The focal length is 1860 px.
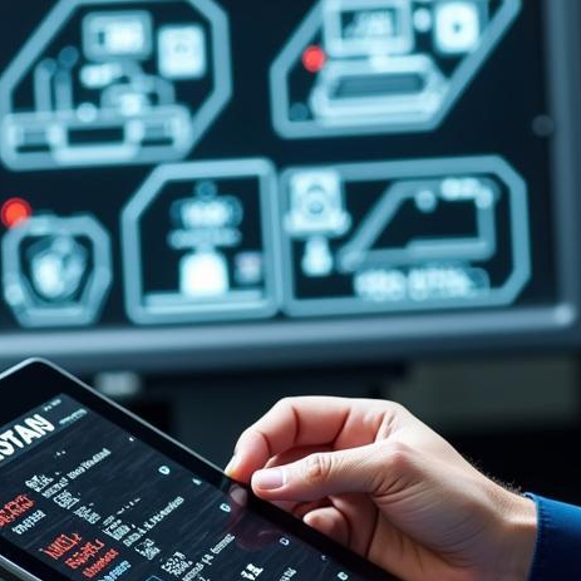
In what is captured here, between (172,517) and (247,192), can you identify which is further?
(247,192)

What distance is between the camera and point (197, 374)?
1.86 metres

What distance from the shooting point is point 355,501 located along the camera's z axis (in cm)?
109

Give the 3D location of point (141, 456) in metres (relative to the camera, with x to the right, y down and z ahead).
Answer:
(-0.08, 0.09, 1.07)

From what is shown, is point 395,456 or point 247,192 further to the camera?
point 247,192

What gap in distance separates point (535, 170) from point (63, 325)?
1.62ft

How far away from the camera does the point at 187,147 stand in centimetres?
183

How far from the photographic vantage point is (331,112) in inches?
71.5

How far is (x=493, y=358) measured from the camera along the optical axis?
182cm

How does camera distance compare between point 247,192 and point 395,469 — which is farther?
point 247,192

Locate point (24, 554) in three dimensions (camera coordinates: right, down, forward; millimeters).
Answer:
(-130, 129, 927)

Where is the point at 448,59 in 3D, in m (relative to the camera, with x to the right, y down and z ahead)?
(0.15, -0.23, 1.81)

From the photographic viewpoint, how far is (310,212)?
1.82 meters

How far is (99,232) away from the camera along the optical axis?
6.05 ft

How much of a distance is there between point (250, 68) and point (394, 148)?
16cm

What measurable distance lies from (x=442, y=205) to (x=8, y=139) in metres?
0.43

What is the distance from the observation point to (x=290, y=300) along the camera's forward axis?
6.00ft

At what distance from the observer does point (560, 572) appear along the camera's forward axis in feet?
3.53

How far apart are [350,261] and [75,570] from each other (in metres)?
0.92

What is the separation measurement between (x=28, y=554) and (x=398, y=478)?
0.75 ft

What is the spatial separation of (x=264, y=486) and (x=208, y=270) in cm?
80
